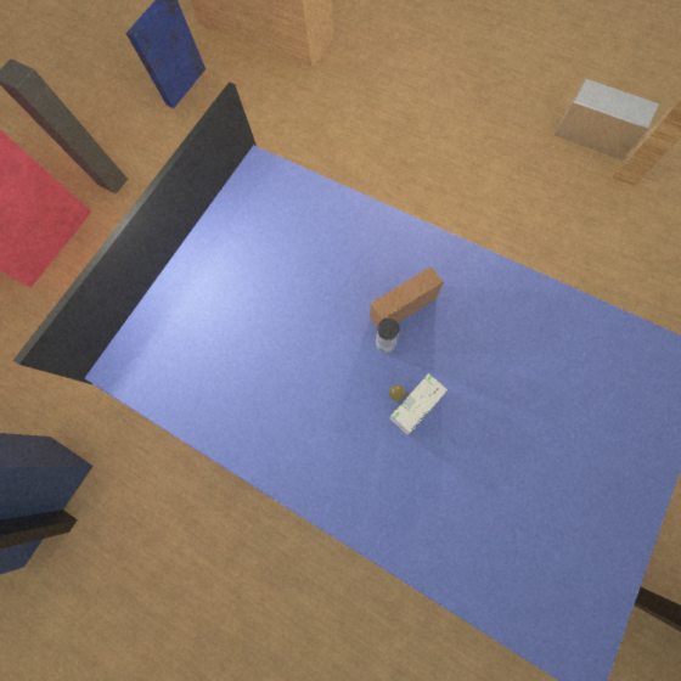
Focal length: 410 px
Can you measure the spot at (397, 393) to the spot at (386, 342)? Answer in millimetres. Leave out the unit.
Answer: 134
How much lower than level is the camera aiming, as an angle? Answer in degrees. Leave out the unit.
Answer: 73
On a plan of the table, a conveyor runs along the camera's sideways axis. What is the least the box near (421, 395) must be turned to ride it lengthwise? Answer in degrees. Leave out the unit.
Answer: 47
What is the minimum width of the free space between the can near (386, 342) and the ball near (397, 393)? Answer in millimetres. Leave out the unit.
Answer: 90
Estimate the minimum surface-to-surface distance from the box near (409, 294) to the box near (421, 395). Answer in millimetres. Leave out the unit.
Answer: 166
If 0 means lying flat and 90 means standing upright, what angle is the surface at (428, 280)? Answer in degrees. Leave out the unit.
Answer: 1
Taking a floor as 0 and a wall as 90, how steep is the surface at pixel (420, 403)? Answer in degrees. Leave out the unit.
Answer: 0
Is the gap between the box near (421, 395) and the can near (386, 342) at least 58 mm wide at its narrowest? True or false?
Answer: true
